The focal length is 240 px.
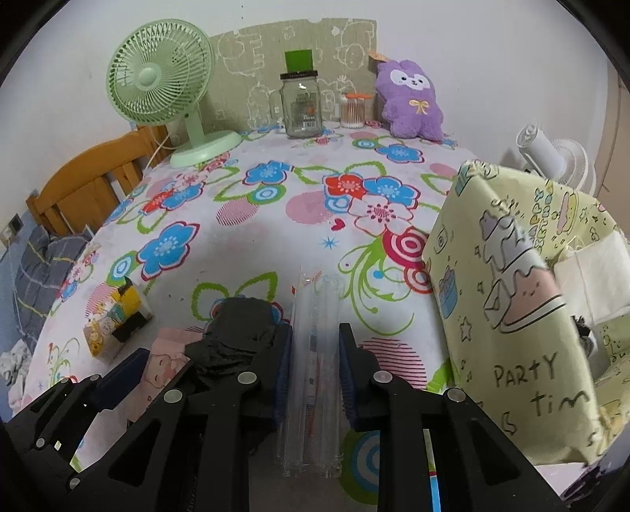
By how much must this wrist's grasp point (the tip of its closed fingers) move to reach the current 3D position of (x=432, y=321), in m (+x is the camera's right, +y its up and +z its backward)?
(0.085, -0.001, -0.028)

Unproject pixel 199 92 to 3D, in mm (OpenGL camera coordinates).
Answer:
(-198, 311, -306)

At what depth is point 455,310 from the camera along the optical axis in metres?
0.125

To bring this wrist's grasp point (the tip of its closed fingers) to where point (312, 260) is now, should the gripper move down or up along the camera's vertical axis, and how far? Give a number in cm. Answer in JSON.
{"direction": "up", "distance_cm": 4.4}

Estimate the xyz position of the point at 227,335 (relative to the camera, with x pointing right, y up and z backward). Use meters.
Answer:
(-0.047, -0.036, -0.124)

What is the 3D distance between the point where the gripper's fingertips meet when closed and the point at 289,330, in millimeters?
24

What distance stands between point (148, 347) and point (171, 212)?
0.681 feet

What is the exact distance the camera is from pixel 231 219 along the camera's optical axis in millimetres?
260

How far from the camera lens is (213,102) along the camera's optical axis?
46.8 cm

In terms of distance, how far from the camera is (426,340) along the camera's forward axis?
149 millimetres

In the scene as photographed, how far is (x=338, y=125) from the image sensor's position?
48.7 cm

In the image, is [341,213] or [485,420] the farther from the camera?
[341,213]

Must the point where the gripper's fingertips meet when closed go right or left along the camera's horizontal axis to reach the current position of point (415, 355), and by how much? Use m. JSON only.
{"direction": "right", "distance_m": 0.066}

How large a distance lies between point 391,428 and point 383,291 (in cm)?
13.2

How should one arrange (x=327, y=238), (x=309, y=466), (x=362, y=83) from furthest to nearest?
(x=362, y=83) → (x=327, y=238) → (x=309, y=466)

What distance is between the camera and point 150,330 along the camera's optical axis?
0.558 ft

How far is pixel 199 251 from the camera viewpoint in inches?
9.05

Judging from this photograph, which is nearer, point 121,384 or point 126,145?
point 121,384

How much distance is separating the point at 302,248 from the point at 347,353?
137 mm

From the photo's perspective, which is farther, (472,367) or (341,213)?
(341,213)

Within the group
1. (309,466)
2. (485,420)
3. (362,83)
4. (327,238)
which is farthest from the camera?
(362,83)

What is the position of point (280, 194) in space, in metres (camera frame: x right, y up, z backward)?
(-0.039, 0.093, -0.286)

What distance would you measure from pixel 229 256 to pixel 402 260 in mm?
157

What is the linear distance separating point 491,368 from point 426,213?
19.5cm

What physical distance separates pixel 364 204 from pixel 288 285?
0.130 metres

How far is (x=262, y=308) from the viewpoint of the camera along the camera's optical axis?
147mm

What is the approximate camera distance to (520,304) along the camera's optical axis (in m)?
0.067
